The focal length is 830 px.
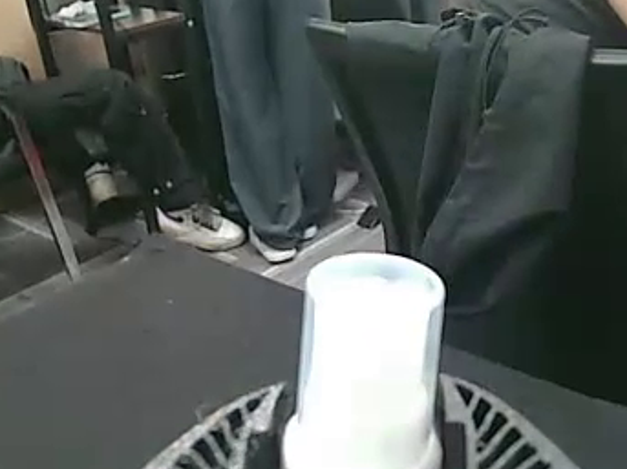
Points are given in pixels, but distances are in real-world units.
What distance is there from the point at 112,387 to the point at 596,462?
1.121ft

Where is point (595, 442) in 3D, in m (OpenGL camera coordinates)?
(0.174, -0.129, -0.496)

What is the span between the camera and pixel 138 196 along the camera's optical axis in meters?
2.237

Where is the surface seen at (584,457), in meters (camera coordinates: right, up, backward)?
(0.164, -0.136, -0.488)

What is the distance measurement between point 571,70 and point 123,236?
1857mm

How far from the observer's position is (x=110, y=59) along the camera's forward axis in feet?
7.195

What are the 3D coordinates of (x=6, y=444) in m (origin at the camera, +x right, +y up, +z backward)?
(-0.203, -0.141, -0.576)

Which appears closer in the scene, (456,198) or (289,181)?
(456,198)

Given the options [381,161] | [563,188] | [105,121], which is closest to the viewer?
[563,188]

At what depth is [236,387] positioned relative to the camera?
59.3 centimetres

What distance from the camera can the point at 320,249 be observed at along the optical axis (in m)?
2.174

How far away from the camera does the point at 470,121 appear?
68.1 centimetres

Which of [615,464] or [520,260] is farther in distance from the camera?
[520,260]

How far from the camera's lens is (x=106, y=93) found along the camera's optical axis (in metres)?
2.070

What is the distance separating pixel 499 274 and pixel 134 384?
0.307 m

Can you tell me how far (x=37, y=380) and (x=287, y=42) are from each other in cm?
147.9

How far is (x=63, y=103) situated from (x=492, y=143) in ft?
5.173

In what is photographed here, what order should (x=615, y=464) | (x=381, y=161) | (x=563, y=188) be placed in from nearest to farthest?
(x=615, y=464) < (x=563, y=188) < (x=381, y=161)

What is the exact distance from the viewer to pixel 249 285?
0.715 meters

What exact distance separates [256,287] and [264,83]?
4.532 ft

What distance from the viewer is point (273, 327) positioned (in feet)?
2.144

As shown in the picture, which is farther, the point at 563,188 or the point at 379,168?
the point at 379,168

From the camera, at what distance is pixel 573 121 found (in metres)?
0.613
